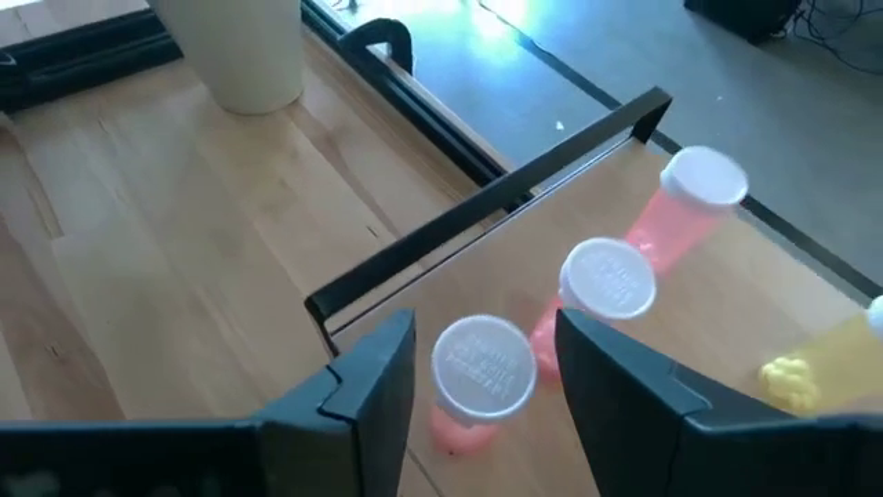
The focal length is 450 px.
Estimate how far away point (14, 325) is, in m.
0.32
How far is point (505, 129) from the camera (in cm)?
175.2
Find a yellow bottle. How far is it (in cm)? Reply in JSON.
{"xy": [822, 378], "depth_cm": 16.1}
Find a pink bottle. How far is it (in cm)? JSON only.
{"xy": [704, 180], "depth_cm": 15.4}
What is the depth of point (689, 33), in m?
2.22
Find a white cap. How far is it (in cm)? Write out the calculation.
Location: (483, 356)
Edge pixels: (472, 317), (495, 419)
Size in pixels = √((495 - 472)² + (419 - 317)²) = 105 px
Actual size ≈ 2.6 cm
Depth = focal length × actual size / size in pixels = 450 × 2.6 / 105 = 11.1 cm
